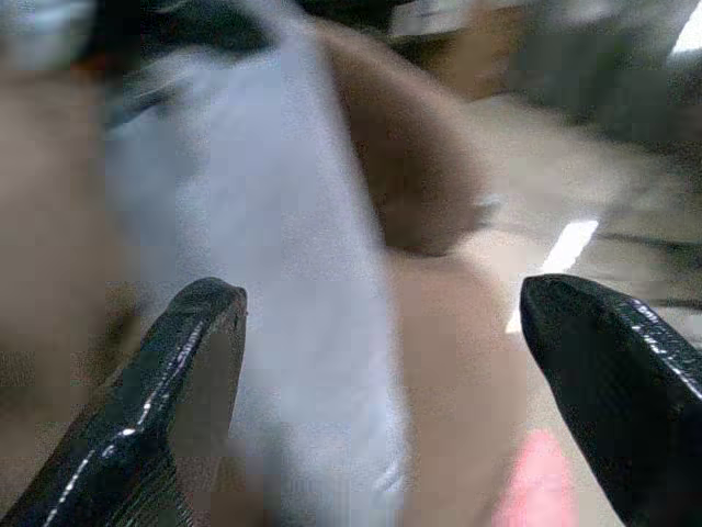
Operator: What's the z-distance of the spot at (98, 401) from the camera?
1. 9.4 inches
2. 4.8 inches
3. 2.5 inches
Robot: 3
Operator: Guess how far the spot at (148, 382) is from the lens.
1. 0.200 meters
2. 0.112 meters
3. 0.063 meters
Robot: 3
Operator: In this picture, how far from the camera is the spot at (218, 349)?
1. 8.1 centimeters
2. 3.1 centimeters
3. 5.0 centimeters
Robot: 1
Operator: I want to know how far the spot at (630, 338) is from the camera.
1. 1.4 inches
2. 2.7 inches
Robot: 2
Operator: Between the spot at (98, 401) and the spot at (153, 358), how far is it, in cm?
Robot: 0.9 centimeters.
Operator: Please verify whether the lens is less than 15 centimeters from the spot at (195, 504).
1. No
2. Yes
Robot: 2
